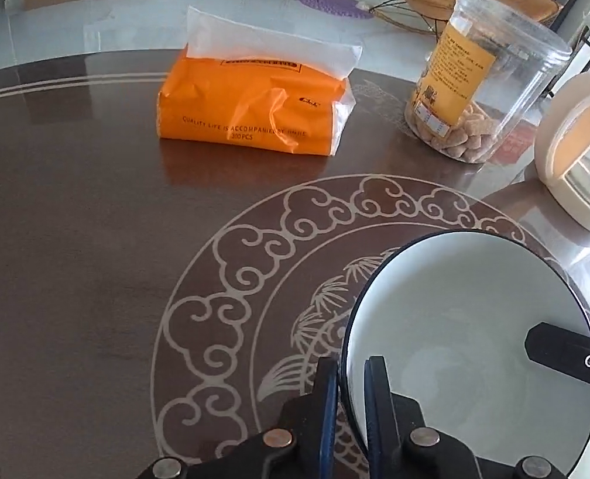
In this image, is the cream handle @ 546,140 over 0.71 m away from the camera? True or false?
False
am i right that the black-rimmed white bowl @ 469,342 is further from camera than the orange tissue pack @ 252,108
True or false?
False
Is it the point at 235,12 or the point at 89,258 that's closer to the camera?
The point at 89,258
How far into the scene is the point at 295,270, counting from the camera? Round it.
0.23 m
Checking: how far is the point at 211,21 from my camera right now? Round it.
0.22 m
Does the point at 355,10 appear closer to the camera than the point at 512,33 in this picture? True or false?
False
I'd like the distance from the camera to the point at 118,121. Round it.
0.28 m
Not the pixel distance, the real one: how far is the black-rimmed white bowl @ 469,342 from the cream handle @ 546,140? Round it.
0.27 m
